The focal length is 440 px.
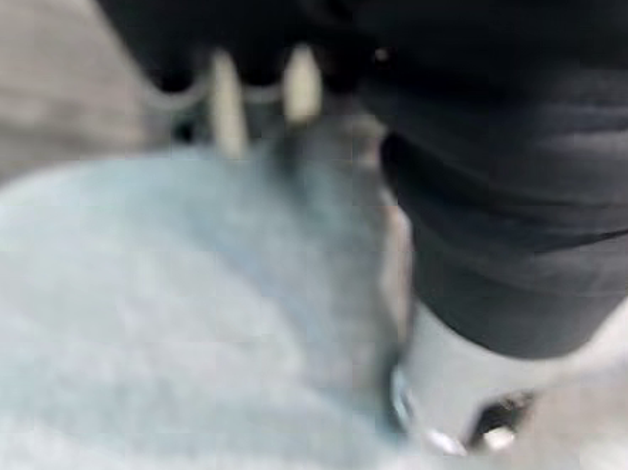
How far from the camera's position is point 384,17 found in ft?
0.21

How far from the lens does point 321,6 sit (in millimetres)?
70

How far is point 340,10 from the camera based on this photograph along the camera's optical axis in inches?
2.85

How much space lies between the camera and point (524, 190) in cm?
6.1

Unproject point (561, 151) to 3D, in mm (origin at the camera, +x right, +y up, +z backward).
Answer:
(32, 11, -57)

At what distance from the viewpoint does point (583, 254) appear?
67 millimetres

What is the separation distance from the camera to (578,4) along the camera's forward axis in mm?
49

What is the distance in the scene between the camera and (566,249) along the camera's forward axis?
6.7 cm

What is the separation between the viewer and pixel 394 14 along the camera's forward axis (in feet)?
0.20

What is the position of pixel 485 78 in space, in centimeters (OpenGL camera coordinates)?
(2.2, 2.0, -5.9)

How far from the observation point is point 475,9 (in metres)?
0.06

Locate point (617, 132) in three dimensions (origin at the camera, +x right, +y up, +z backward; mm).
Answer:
(38, 13, -57)
